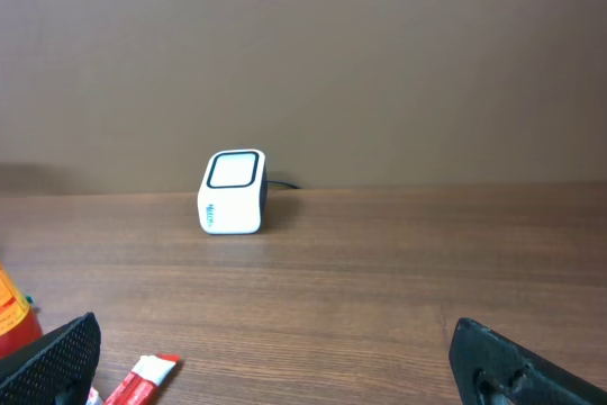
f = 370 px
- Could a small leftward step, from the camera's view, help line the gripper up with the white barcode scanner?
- yes
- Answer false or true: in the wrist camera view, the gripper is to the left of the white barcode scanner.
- false
